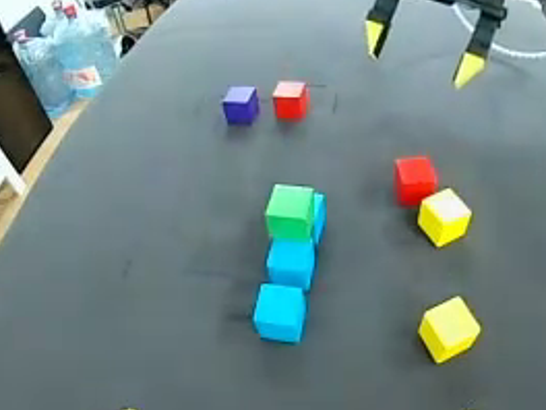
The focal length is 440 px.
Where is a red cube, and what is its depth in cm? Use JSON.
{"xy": [416, 183], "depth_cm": 35.7}
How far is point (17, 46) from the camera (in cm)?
155.5
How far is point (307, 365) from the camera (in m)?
0.308
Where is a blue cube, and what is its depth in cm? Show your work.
Location: (280, 311)
Edge pixels: (275, 341), (283, 285)
Size in the image = sqrt((283 - 275)^2 + (341 - 285)^2) = 57 px
True size: about 4.0 cm
Depth = focal length * true size / size in the image = 440 * 4.0 / 57 = 30.9 cm
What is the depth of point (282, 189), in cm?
32.4
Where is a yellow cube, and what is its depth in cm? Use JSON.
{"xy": [449, 328], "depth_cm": 28.0}
